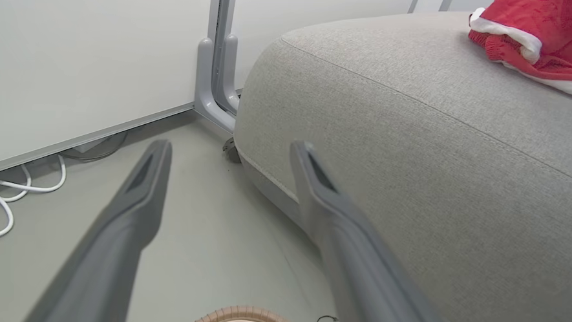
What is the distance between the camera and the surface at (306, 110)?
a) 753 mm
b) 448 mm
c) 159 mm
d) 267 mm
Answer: b
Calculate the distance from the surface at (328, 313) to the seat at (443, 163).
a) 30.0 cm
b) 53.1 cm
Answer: a
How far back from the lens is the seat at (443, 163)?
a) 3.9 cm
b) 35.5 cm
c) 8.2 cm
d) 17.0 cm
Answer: b
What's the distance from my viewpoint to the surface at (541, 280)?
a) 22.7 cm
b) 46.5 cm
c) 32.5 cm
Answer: c
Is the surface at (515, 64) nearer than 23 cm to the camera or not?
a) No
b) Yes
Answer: a
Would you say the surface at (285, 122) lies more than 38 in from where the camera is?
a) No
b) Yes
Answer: a
